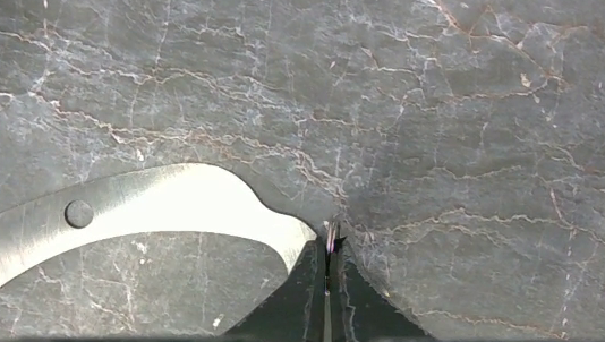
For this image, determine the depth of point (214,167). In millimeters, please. 157
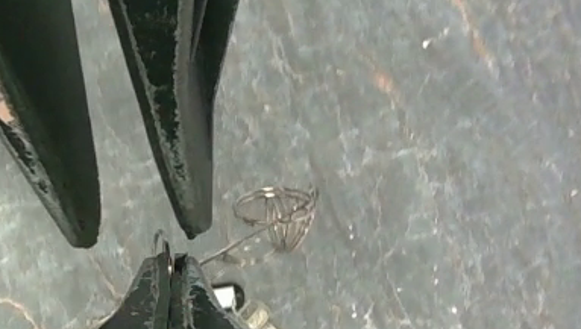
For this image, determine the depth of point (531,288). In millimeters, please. 565
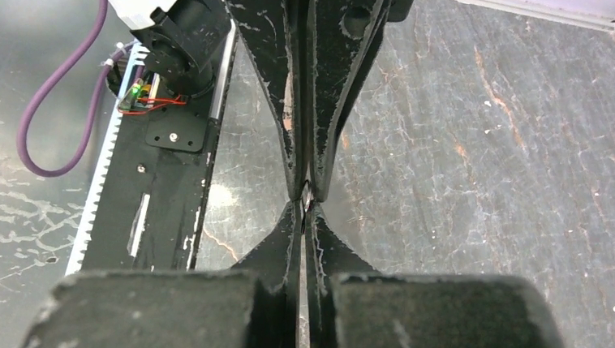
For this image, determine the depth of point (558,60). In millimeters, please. 570
